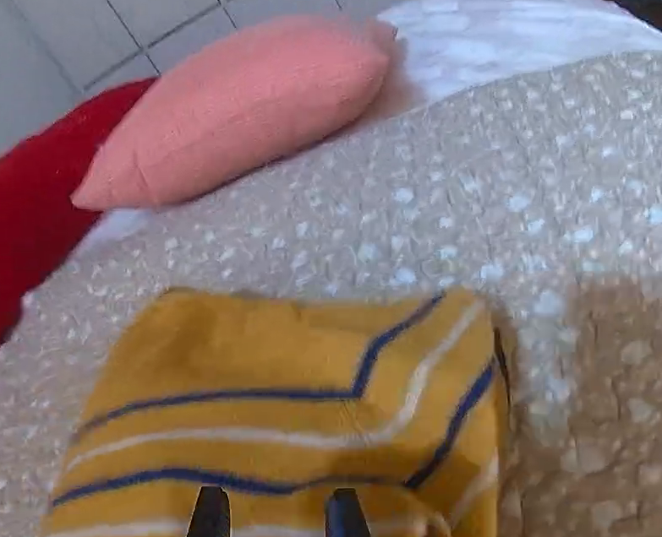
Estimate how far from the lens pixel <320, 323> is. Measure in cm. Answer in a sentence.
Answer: The distance from the camera to pixel <320, 323> is 23.4 centimetres.
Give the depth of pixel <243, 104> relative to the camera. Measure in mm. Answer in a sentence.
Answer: The depth of pixel <243, 104> is 535 millimetres.
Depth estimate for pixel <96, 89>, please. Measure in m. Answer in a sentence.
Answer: The range from the camera to pixel <96, 89> is 2.203 metres.
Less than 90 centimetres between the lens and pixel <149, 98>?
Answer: Yes.
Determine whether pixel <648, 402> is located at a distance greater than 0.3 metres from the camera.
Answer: No.
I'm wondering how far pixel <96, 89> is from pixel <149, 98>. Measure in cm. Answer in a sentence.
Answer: The 3D distance between pixel <149, 98> and pixel <96, 89> comes to 191.2 centimetres.
